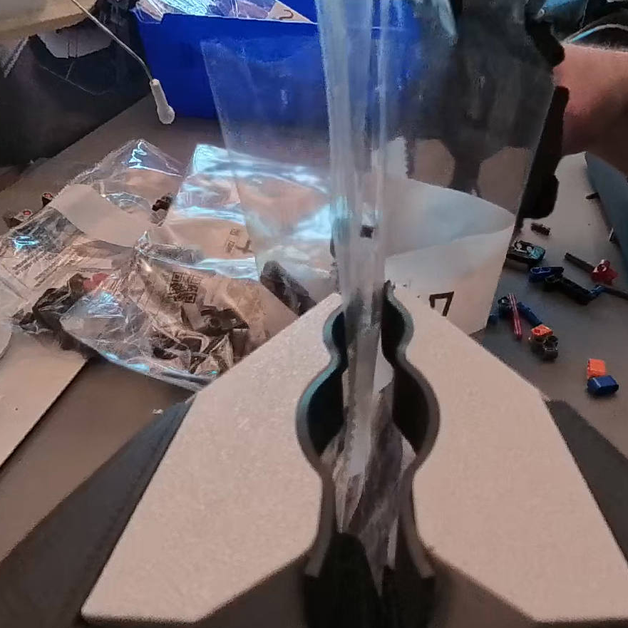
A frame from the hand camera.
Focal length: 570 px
**Question:** What depth would a depth sensor at the camera report for pixel x=482, y=457 (cm)?
**Answer:** 8.0

**Question:** Identify whichever of pixel x=572, y=285 and pixel x=419, y=157 lies farther from the camera.
**Answer:** pixel x=572, y=285

**Question:** Tell me the distance from the viewpoint to pixel x=587, y=264. I need it in cm.
**Answer:** 40.7

